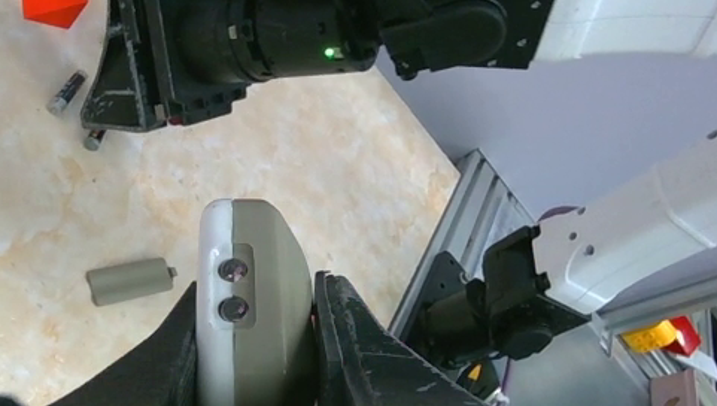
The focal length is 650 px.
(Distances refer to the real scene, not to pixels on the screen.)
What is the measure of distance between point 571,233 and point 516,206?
1.252 feet

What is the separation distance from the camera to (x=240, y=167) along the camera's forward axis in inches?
21.16

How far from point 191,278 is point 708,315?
3.692ft

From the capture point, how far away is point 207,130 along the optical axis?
52.6cm

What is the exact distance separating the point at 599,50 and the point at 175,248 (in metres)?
0.30

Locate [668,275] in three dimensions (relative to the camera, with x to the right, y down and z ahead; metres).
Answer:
(0.393, 0.093, 0.880)

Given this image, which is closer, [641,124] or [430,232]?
[430,232]

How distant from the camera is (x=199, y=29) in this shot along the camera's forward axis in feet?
1.13

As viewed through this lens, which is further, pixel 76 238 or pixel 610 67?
pixel 610 67

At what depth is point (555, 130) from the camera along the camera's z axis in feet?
2.70

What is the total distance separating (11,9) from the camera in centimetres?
43.2

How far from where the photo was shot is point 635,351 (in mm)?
943

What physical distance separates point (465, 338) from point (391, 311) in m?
0.07

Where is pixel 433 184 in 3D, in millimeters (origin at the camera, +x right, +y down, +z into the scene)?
(82, -21, 755)

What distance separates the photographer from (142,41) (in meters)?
0.36

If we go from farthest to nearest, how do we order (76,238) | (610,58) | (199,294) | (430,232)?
(610,58) > (430,232) > (76,238) > (199,294)

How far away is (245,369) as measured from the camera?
104 mm

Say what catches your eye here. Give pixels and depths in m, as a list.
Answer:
- grey remote control (245,300): 0.110 m
